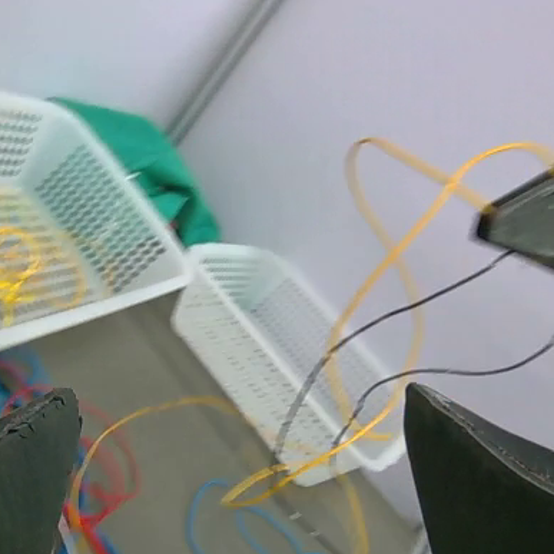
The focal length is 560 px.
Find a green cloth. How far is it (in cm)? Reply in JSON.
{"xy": [139, 146], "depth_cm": 74.9}
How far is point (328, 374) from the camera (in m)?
0.854
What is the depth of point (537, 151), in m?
0.708
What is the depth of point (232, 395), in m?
0.702
